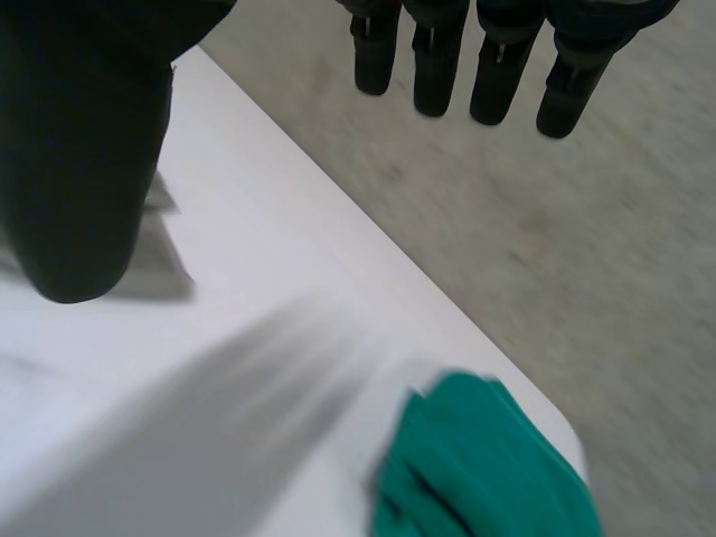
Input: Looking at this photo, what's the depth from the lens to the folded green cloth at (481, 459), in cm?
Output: 29.2
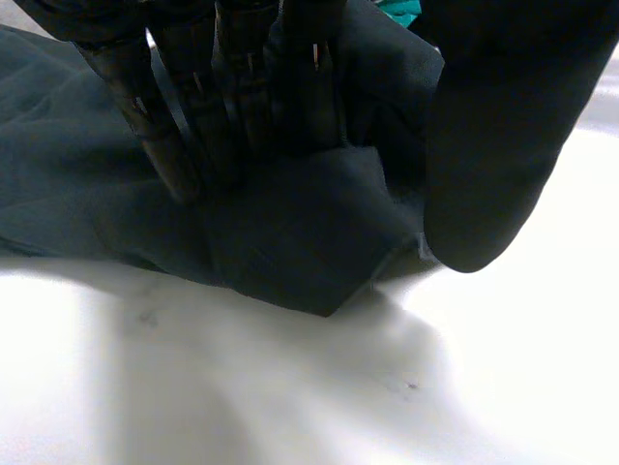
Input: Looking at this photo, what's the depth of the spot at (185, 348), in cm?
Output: 31.1
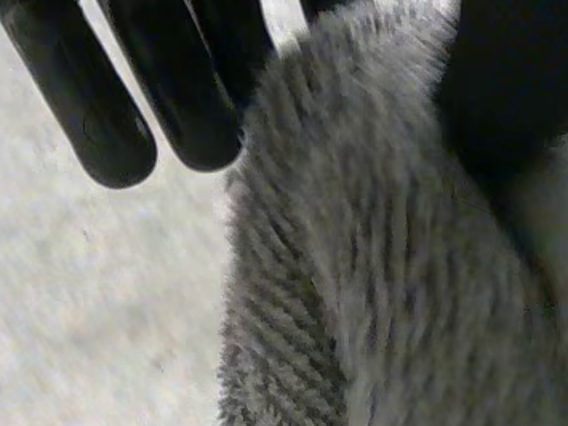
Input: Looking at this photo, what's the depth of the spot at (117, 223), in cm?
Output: 71.4
